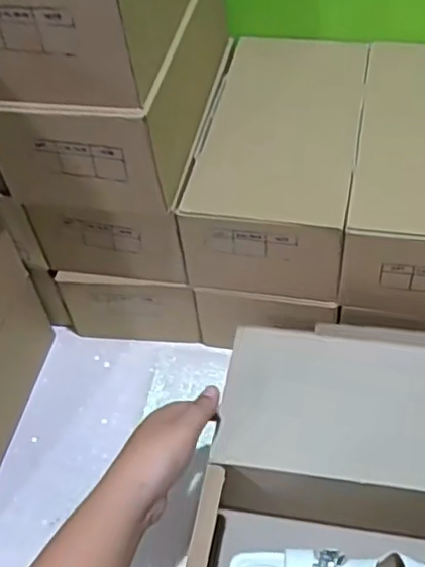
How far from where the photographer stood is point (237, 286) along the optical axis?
599 mm

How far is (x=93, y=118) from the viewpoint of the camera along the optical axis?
1.557 ft

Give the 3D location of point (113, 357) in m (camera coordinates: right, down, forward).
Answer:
(-0.108, 0.081, 0.694)

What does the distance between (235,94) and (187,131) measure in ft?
0.293

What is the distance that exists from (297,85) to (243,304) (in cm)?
21.9

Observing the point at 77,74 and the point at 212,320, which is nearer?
the point at 77,74

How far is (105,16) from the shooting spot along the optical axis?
0.413 meters

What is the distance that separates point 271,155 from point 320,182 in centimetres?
5.6

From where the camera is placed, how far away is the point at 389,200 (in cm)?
52.7

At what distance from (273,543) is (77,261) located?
0.321 meters

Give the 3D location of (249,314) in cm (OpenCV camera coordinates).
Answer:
(3.8, 3.1, 63.6)

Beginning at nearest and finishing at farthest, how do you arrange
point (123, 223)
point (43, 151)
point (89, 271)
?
point (43, 151) → point (123, 223) → point (89, 271)

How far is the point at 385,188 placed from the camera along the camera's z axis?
0.535m

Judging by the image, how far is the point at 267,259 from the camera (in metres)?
0.556

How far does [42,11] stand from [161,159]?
13.3cm

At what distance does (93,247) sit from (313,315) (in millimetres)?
218

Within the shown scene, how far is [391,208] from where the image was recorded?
52.3 cm

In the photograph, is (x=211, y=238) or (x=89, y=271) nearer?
(x=211, y=238)

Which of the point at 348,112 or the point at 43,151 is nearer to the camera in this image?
the point at 43,151

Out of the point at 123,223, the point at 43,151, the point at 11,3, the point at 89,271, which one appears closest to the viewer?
the point at 11,3

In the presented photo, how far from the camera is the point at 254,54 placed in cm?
66.6

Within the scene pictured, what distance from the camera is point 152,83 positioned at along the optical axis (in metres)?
0.472

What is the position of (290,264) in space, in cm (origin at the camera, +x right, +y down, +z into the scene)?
(6.8, -1.6, 55.6)
